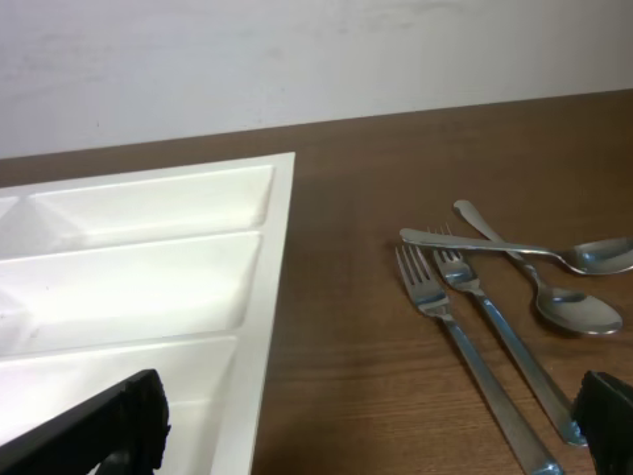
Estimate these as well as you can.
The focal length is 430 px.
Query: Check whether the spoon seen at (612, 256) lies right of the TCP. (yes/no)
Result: yes
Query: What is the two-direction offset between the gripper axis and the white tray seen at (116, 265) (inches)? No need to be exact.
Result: It's 8 inches to the left and 4 inches down in the gripper's frame.
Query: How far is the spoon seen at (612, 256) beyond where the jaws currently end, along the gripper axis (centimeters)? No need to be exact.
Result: 22 centimeters.
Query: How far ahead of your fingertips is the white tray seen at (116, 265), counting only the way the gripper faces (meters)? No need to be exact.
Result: 0.22 meters or so.
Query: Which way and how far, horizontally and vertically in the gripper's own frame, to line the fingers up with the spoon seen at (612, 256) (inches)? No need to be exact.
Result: To line the gripper up with the spoon seen at (612, 256) in its own frame, it should move 7 inches to the right and 3 inches down.
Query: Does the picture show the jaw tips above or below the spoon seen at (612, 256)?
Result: In the picture, the jaw tips are below the spoon seen at (612, 256).
